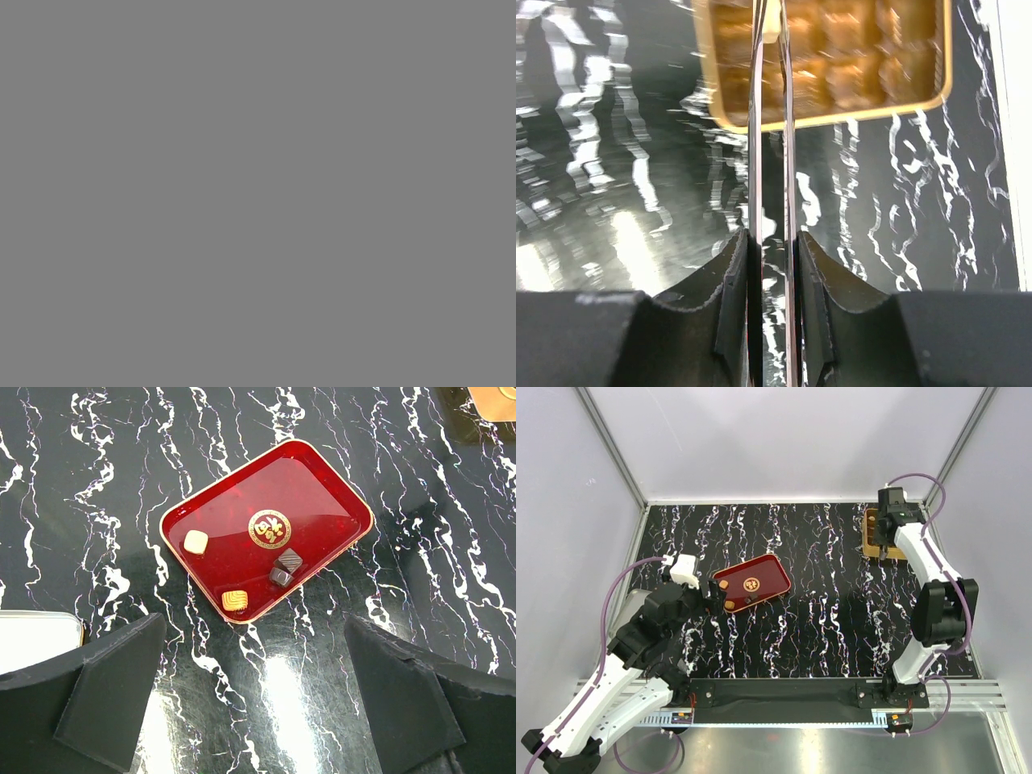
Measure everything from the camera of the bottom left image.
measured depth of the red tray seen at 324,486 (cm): 44.0
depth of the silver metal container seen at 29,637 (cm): 33.5
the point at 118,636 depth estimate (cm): 10.8
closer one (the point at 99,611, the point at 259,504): point at 99,611
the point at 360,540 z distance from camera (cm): 42.5
